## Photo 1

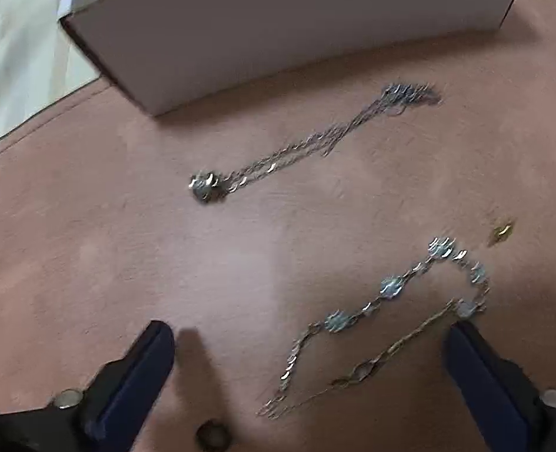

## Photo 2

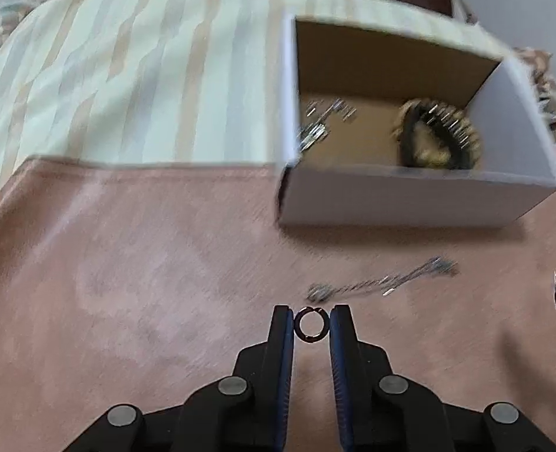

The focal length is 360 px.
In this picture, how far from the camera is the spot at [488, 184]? 17.6 cm
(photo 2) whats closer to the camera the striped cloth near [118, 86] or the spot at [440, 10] The striped cloth near [118, 86]
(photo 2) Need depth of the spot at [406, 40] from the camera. 21.9 cm
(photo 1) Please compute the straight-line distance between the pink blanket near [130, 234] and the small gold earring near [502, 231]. 14.7 cm
